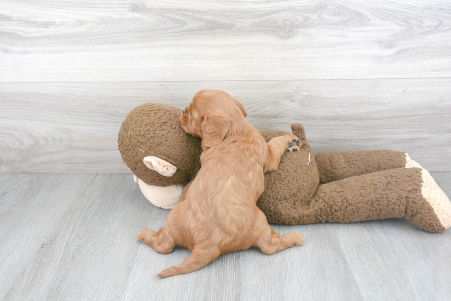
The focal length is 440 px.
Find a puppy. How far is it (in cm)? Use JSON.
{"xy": [222, 188], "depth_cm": 75.6}
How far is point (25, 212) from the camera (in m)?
0.953
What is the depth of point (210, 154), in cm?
79.3
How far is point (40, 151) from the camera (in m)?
1.097
